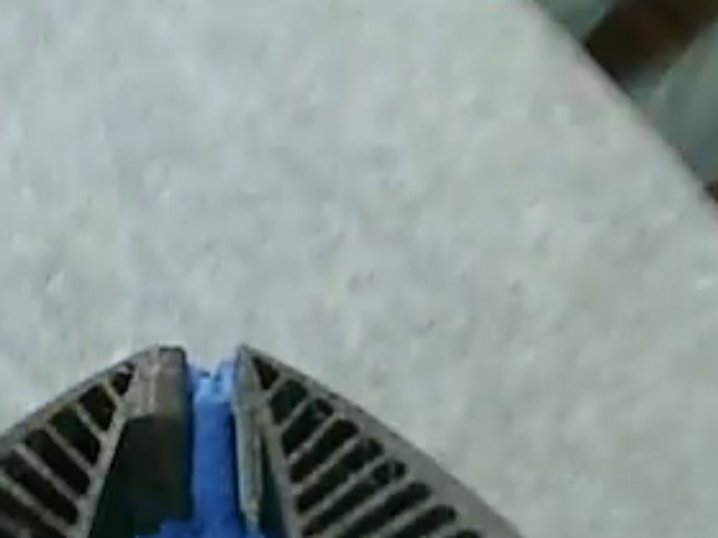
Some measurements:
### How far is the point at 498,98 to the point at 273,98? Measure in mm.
94 millimetres

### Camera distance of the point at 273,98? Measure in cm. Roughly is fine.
42 centimetres

